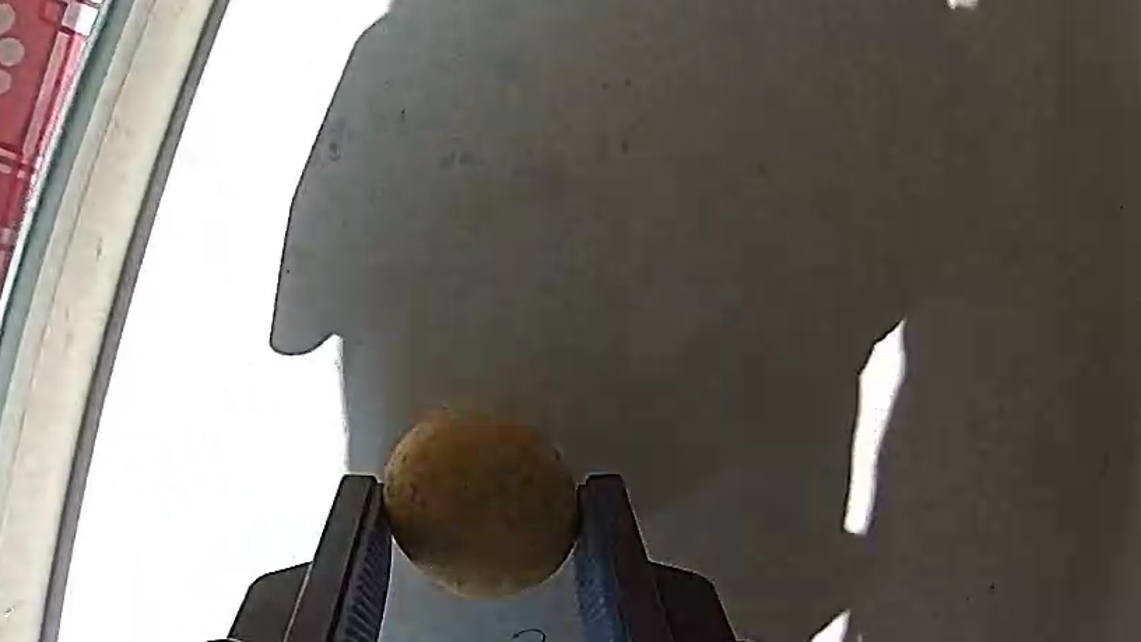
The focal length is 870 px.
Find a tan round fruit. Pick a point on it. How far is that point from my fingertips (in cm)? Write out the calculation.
Where the fingertips would meet: at (480, 503), depth ≈ 13.1 cm
Tan round fruit: at (477, 495), depth ≈ 11.1 cm
Ahead = object depth - fingertip depth = 11.1 - 13.1 = -2.0 cm
Right of the fingertips ≈ 0.0 cm
Down from the fingertips ≈ -0.6 cm
Straight-line distance = √(ahead² + right² + down²) = √((-2.0)² + 0.0² + (-0.6)²) = 2.1 cm
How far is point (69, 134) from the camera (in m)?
0.115
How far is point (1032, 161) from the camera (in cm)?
14.9
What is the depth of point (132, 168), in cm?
13.2
